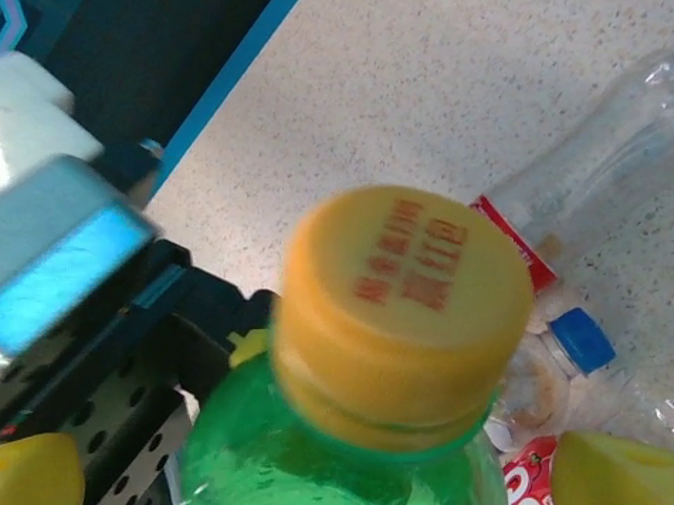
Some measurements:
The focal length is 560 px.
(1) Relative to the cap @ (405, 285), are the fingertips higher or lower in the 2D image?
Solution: lower
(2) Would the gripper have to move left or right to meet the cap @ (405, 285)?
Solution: right
